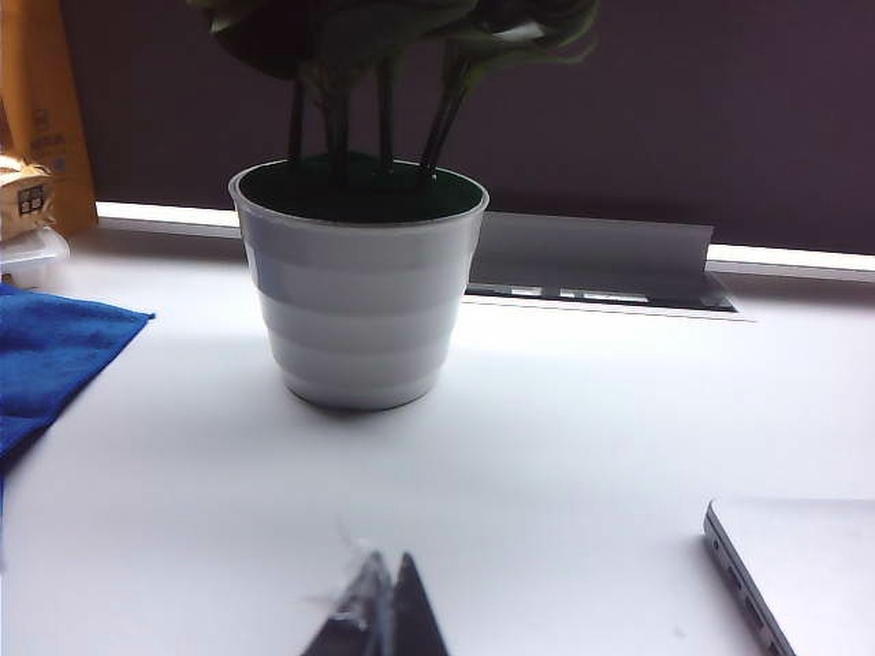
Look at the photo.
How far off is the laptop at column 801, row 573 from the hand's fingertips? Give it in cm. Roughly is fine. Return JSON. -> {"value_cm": 26}
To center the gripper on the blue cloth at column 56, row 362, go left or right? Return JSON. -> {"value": "left"}
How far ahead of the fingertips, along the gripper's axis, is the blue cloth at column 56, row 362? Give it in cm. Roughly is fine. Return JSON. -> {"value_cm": 29}
